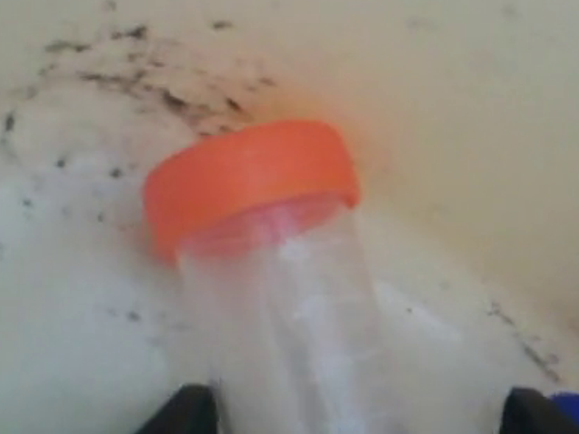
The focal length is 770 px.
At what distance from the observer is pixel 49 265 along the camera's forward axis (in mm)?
119

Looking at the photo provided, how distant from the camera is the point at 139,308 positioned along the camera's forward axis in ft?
0.40

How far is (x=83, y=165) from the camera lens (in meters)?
0.12

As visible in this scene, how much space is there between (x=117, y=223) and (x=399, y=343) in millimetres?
51

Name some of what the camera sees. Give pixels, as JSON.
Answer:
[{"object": "orange cap", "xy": [254, 182]}]

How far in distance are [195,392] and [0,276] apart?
0.03 m

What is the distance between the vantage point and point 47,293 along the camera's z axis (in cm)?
11.8

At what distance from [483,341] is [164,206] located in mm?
64

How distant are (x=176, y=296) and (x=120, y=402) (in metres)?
0.02

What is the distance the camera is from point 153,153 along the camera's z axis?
126 mm

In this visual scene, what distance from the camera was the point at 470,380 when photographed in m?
0.13

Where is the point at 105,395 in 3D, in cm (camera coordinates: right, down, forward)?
(-2.7, 2.7, 11.7)

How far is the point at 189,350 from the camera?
12.2 cm

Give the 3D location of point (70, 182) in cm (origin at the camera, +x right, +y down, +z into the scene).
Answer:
(-3.3, -0.5, 12.3)

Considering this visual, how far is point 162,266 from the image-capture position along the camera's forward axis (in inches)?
4.87
